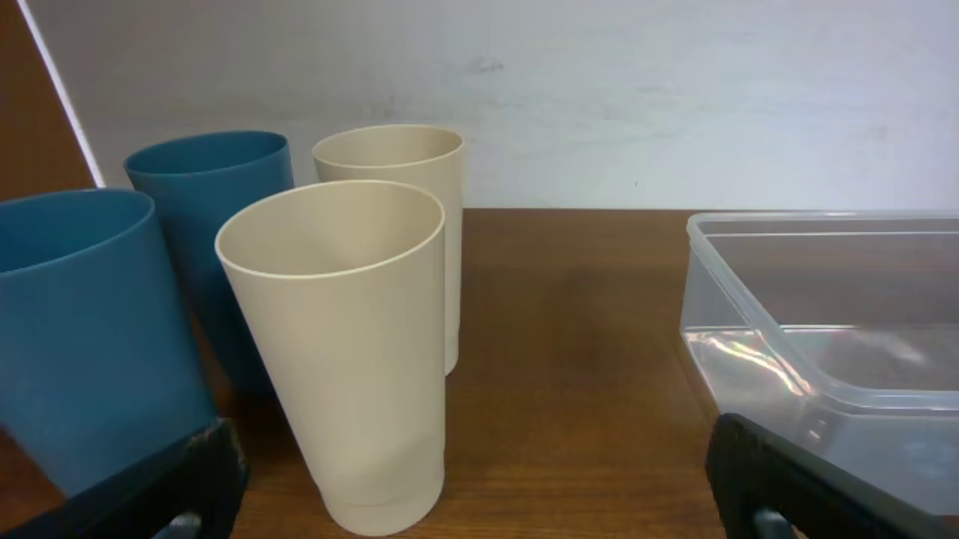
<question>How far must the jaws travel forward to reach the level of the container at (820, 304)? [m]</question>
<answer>0.265 m</answer>
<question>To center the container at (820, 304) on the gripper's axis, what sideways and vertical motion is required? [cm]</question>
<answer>27.1 cm right and 12.2 cm down</answer>
